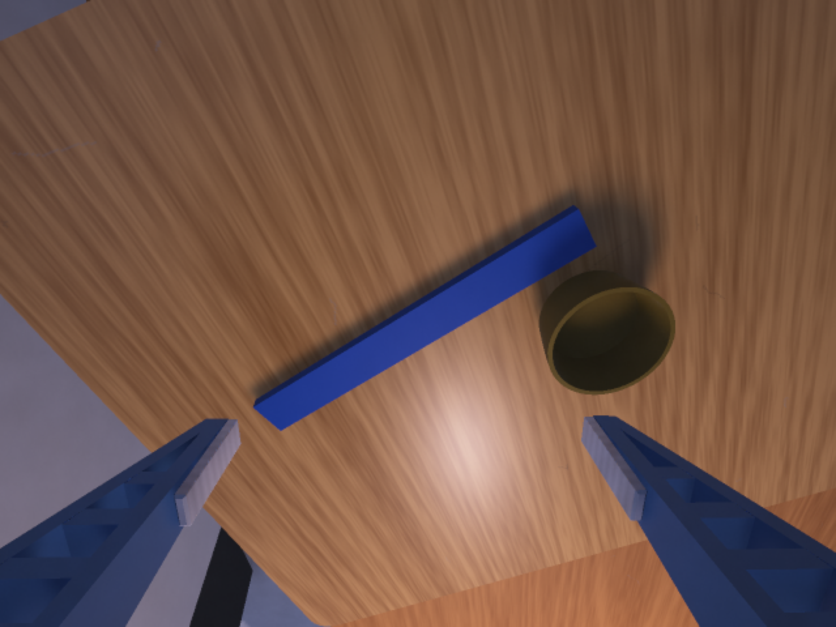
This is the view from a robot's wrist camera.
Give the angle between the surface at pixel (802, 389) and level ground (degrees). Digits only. 0
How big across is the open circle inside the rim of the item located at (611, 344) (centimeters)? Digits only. 4.5
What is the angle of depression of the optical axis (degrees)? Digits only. 59
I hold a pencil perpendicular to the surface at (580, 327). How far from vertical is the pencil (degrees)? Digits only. 0
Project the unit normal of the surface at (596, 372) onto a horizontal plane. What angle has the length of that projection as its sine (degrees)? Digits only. 81
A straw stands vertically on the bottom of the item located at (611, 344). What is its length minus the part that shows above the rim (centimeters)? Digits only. 1.9
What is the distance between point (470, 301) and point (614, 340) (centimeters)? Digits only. 6.8
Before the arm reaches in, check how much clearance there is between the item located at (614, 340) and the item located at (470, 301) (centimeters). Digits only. 0.9
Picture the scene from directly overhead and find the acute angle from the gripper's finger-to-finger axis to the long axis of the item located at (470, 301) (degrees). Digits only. 33
